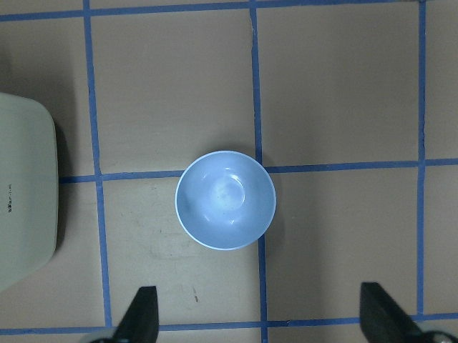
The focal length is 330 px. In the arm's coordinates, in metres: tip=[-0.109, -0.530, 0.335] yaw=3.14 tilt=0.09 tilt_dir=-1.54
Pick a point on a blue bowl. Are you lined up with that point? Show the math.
Blue bowl: pixel (225, 196)
Going straight down, the gripper lands at: (242, 206)
Offset right in the picture ≈ -0.025 m
Offset up in the picture ≈ 0.017 m
Picture right, in the arm's axes = (cos(yaw), sin(yaw)) = (cos(3.14), sin(3.14)) = (-1.000, 0.002)
Picture up, in the arm's axes = (-sin(yaw), cos(yaw)) = (-0.002, -1.000)
Move = offset right × picture right + offset up × picture up = -0.025 × (-1.000, 0.002) + 0.017 × (-0.002, -1.000) = (0.025, -0.017) m
Target = tip + move = (-0.109, -0.530) + (0.025, -0.017) = (-0.084, -0.547) m
Distance to move = √(0.025² + (-0.017)²) = 0.030 m
Lined up (within 0.02 m)? 0.030 ≥ 0.02, so no
